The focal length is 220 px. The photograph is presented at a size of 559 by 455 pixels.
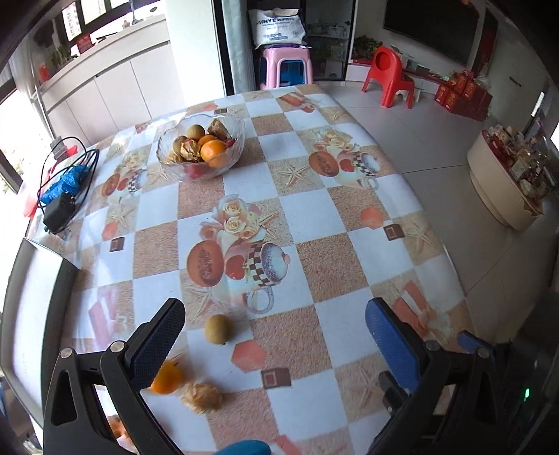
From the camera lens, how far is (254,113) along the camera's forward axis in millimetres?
355

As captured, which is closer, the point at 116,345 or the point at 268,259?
the point at 116,345

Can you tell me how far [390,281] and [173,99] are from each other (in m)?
1.599

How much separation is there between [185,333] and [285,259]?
12.8cm

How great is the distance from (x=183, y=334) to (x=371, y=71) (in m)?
2.160

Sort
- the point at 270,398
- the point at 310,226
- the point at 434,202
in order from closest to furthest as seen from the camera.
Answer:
the point at 270,398
the point at 310,226
the point at 434,202

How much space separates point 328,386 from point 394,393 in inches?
2.67

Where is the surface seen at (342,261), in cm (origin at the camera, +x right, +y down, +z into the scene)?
(7.2, 2.4, 21.9)

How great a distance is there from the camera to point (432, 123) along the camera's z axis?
136.8 centimetres

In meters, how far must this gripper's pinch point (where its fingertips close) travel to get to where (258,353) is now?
0.087

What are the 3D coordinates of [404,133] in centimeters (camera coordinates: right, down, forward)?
(96.1, -77.6, 123.2)

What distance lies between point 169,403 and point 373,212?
1.038ft

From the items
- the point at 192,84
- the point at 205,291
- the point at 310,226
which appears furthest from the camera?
the point at 192,84

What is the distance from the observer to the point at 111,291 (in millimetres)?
200

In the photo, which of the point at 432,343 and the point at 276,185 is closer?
the point at 432,343

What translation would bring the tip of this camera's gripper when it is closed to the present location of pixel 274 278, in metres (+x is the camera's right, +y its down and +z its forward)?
(0.001, 0.005, 0.082)

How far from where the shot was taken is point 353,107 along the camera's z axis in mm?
1371

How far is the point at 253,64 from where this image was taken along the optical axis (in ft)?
3.799

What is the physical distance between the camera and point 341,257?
22.2 centimetres

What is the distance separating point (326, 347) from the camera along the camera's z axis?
0.589 ft

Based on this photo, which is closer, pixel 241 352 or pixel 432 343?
pixel 432 343

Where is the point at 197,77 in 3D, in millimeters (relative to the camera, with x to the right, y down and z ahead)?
(-481, -1014, 1007)

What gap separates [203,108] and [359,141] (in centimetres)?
31.9

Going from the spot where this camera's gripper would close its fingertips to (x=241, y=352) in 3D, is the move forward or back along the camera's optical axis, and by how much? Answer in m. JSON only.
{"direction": "forward", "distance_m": 0.048}

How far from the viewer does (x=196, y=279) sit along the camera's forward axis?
21.2 cm

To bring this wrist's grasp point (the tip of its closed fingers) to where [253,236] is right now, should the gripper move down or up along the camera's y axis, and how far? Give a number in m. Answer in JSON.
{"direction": "up", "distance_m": 0.038}

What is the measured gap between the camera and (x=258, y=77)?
4.141 ft
